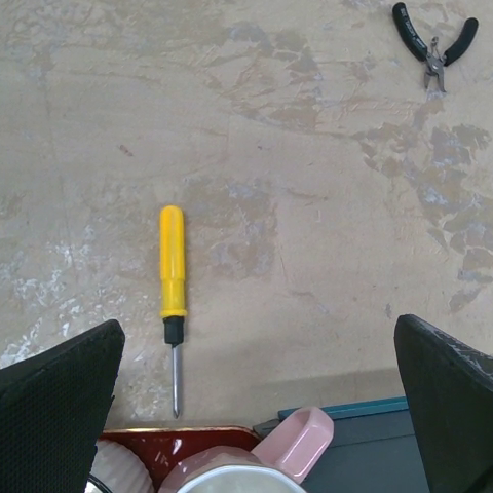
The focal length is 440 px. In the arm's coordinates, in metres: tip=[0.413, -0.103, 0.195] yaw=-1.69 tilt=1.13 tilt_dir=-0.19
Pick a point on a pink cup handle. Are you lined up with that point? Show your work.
Pink cup handle: pixel (289, 451)
Spot straight below the gripper: (231, 355)
Gap right in the picture ~ 0.025 m
Gap up in the picture ~ -0.051 m
Picture right, in the arm's axes = (cos(yaw), sin(yaw)) = (cos(-1.69), sin(-1.69)) = (-0.119, -0.993)
Picture up, in the arm's axes = (-sin(yaw), cos(yaw)) = (0.993, -0.119)
Move = gap right * picture right + gap up * picture up = 0.025 * (-0.119, -0.993) + (-0.051) * (0.993, -0.119) = (-0.054, -0.019) m
New position = tip + move = (0.413, -0.103) + (-0.054, -0.019) = (0.359, -0.122) m
Length of the move = sqrt((-0.054)**2 + (-0.019)**2) = 0.057 m
Lined up (within 0.02 m)? 0.057 >= 0.02, so no
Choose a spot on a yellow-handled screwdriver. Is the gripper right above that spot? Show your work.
Yellow-handled screwdriver: pixel (174, 312)
Spot straight below the gripper: (231, 355)
Gap right in the picture ~ -0.041 m
Gap up in the picture ~ 0.026 m
Picture right, in the arm's axes = (cos(yaw), sin(yaw)) = (cos(-1.69), sin(-1.69)) = (-0.119, -0.993)
Picture up, in the arm's axes = (-sin(yaw), cos(yaw)) = (0.993, -0.119)
Move = gap right * picture right + gap up * picture up = -0.041 * (-0.119, -0.993) + 0.026 * (0.993, -0.119) = (0.031, 0.038) m
New position = tip + move = (0.413, -0.103) + (0.031, 0.038) = (0.444, -0.065) m
Length of the move = sqrt(0.031**2 + 0.038**2) = 0.049 m
Lined up (within 0.02 m)? 0.049 >= 0.02, so no
